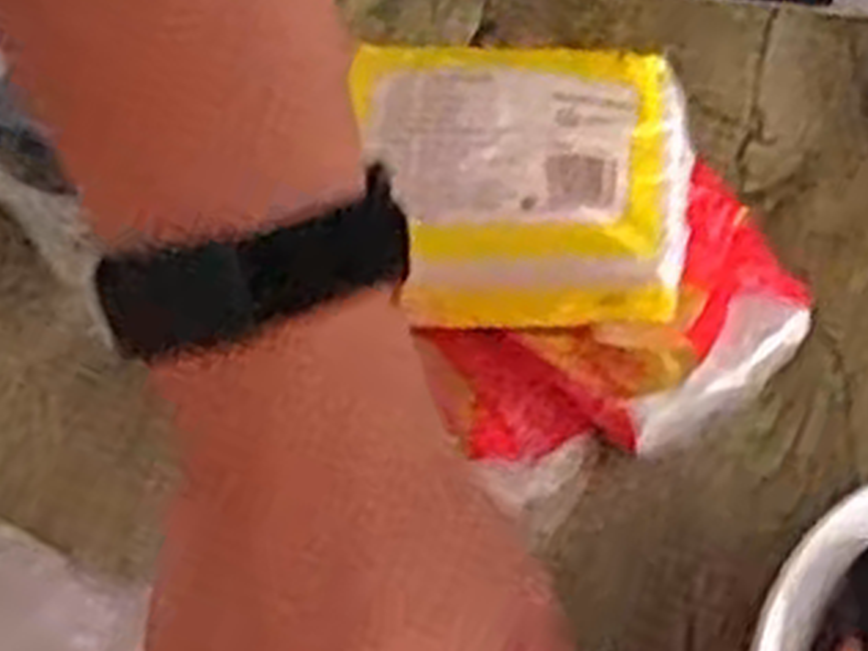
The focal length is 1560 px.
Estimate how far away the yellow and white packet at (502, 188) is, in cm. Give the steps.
Edge pixels: (365, 153), (693, 153)
Actual size ≈ 11.7 cm
Size in the image = 693 - 365 = 328 px
Depth = focal length × actual size / size in the image = 1560 × 11.7 / 328 = 55.6 cm
